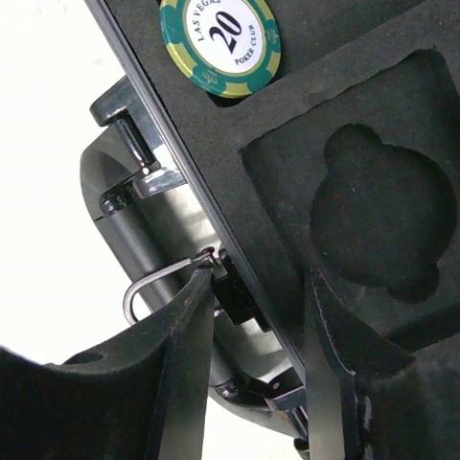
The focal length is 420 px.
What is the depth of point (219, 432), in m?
0.220
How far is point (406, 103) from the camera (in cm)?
13.2
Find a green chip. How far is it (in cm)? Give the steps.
Position in the image: (220, 43)
Endpoints: (168, 49), (281, 49)
Apparent span = 281 - 168 = 113 px
Physical span ≈ 3.4 cm
Depth = focal length × physical span / apparent span = 420 × 3.4 / 113 = 12.6 cm
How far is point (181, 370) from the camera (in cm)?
9.0
